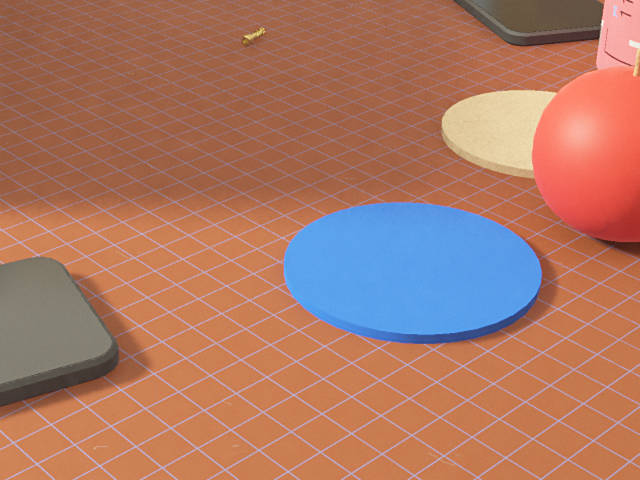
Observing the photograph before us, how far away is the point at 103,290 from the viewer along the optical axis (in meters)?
0.438

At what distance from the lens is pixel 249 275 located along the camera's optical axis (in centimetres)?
44.9

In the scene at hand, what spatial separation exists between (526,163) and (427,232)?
8.1 centimetres

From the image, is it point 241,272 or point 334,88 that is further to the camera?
point 334,88

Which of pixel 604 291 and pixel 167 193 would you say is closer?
pixel 604 291

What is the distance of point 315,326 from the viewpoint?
0.420 meters

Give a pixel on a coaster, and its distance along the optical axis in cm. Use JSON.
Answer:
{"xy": [412, 273], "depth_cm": 44.5}

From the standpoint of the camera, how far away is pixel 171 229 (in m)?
0.479

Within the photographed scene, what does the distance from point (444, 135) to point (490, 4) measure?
180 millimetres

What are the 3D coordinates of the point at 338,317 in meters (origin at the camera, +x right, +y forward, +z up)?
(0.006, 0.418, -0.027)

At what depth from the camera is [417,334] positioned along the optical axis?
0.410 meters

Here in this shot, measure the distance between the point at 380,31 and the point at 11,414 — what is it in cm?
38.1

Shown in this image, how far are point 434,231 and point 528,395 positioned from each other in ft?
0.341

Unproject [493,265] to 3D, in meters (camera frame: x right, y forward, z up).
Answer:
(0.066, 0.451, -0.010)

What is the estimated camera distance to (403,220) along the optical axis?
18.92 inches

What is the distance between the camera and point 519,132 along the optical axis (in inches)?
21.94

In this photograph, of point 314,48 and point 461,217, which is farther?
point 314,48

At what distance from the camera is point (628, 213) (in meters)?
0.444
